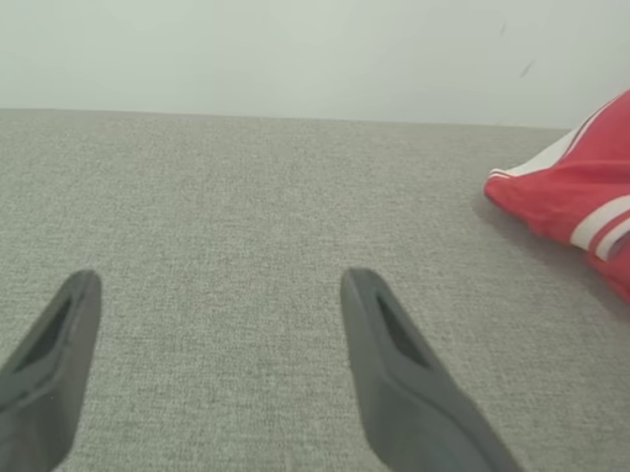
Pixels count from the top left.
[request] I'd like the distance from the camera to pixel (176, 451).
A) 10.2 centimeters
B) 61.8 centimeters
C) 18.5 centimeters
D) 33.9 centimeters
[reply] C
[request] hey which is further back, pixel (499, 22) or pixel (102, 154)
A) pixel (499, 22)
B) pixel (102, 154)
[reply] A
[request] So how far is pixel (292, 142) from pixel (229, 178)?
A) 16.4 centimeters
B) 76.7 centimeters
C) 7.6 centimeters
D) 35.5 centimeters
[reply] C
